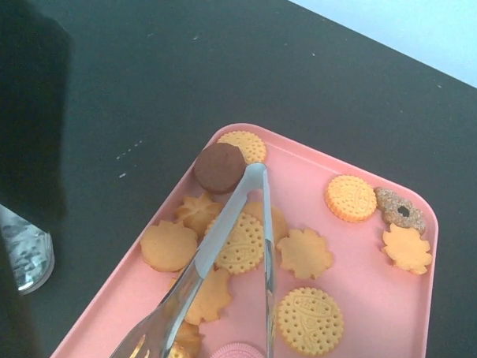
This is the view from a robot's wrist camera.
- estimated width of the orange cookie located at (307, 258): 37 millimetres
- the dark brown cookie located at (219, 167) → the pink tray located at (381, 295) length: 165 millimetres
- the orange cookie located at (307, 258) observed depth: 260 millimetres
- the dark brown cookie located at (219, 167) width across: 41 millimetres
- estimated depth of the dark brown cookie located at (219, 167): 287 millimetres
